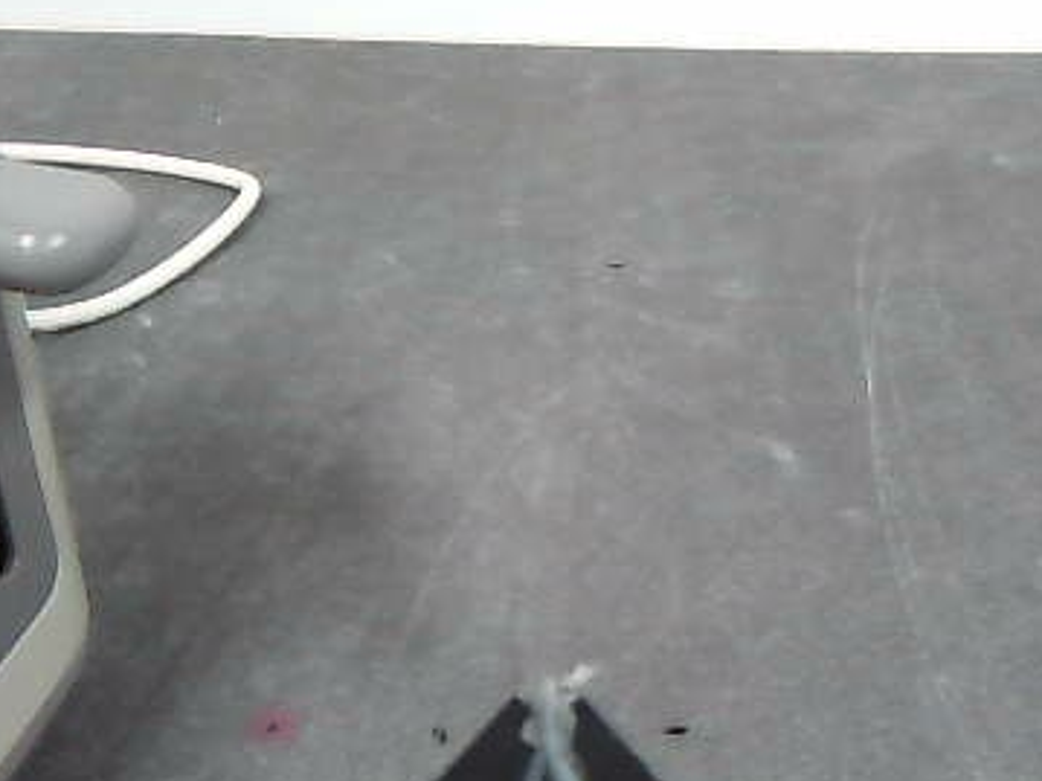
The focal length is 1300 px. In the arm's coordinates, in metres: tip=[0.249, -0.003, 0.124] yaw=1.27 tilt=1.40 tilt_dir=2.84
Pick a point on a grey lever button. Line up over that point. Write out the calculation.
Grey lever button: at (1, 225)
Going straight down, the gripper lands: below the image
Offset right in the image ≈ -0.083 m
Offset up in the image ≈ 0.080 m
Image right, in the arm's axes = (cos(yaw), sin(yaw)) = (cos(1.27), sin(1.27)) = (0.296, 0.955)
Image up, in the arm's axes = (-sin(yaw), cos(yaw)) = (-0.955, 0.296)
Move = offset right × image right + offset up × image up = -0.083 × (0.296, 0.955) + 0.080 × (-0.955, 0.296) = (-0.101, -0.056) m
Target = tip + move = (0.249, -0.003) + (-0.101, -0.056) = (0.148, -0.059) m
Distance to move = √((-0.101)² + (-0.056)²) = 0.115 m
Lined up already (within 0.02 m)? 0.115 ≥ 0.02, so no
